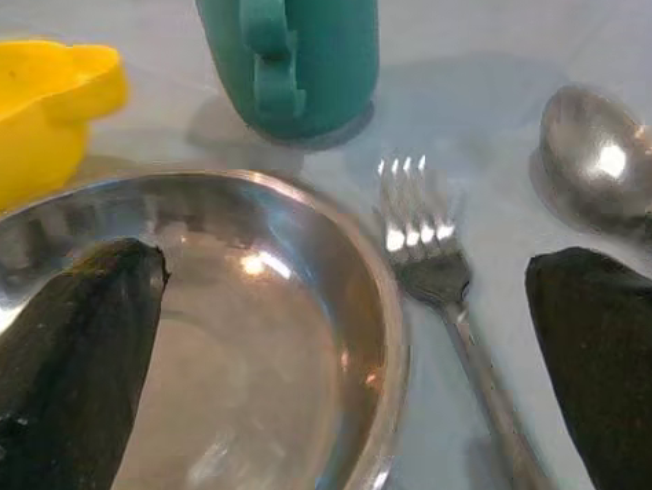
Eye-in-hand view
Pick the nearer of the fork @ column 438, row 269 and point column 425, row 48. The fork @ column 438, row 269
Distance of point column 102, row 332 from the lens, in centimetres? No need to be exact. 7 centimetres
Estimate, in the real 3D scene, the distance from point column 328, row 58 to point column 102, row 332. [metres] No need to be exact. 0.16 metres
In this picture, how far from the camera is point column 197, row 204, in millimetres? 190 millimetres
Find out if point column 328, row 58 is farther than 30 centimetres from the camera No
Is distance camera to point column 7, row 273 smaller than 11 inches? Yes
